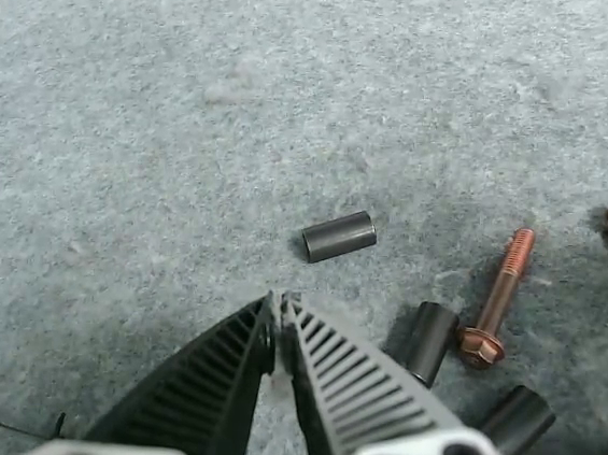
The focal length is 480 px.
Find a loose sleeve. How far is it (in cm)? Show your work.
Pixel: (338, 237)
Edges: (306, 246), (374, 226)
Apparent size = sqrt((374 - 306)**2 + (246 - 226)**2) = 71 px
Real size ~ 3.3 cm
Distance = focal length * real size / apparent size = 480 * 3.3 / 71 = 22.3 cm
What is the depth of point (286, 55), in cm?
32.5
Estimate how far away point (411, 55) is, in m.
0.313
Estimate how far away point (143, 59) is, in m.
0.336
